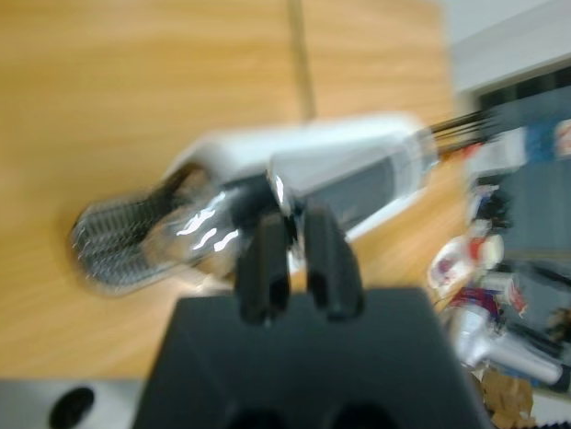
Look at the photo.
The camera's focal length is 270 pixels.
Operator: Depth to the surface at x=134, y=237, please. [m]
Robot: 0.271
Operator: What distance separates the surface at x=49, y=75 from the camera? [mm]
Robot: 253
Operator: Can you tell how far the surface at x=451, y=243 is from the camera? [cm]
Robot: 78.7
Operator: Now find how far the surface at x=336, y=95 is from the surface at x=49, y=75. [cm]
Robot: 39.9
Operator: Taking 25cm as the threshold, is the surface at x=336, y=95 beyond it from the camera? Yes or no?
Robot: yes
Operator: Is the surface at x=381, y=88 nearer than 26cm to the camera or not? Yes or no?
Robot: no
